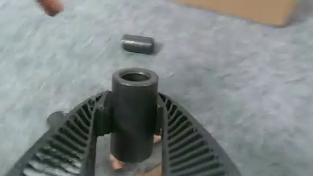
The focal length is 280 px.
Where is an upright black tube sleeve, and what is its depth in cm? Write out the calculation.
Pixel: (132, 112)
Opposite edges: (134, 162), (134, 68)
Apparent span = 162 - 68 = 94 px
True span ≈ 4.3 cm
Depth = focal length · true span / apparent span = 280 · 4.3 / 94 = 12.8 cm
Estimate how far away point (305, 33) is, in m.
0.301
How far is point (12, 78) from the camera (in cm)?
31.1
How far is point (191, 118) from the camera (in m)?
0.111
